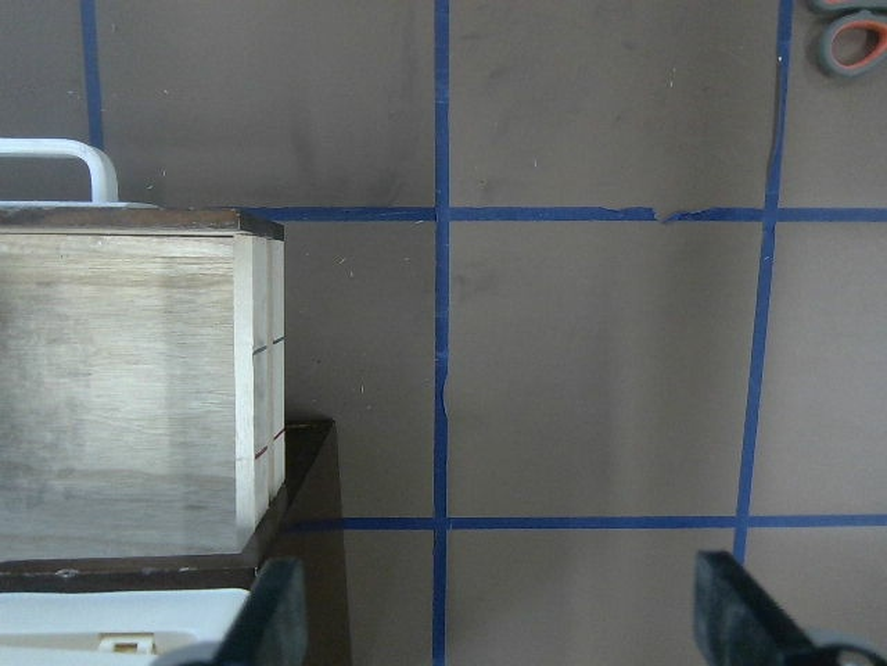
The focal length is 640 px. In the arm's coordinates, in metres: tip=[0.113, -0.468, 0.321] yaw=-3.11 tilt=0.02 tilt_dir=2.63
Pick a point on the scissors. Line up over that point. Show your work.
Scissors: at (833, 65)
Going straight down, the gripper lands at: (459, 363)
Gap right in the image: about 0.261 m
Gap up in the image: about 0.203 m
Image right, in the arm's axes = (cos(yaw), sin(yaw)) = (cos(-3.11), sin(-3.11)) = (-1.000, -0.032)
Image up, in the arm's axes = (-sin(yaw), cos(yaw)) = (0.032, -1.000)
Move = gap right * image right + gap up * image up = 0.261 * (-1.000, -0.032) + 0.203 * (0.032, -1.000) = (-0.255, -0.211) m
Target = tip + move = (0.113, -0.468) + (-0.255, -0.211) = (-0.142, -0.679) m
Distance to move = sqrt((-0.255)^2 + (-0.211)^2) = 0.331 m
Lined up before moving (within 0.02 m)? 0.331 >= 0.02, so no
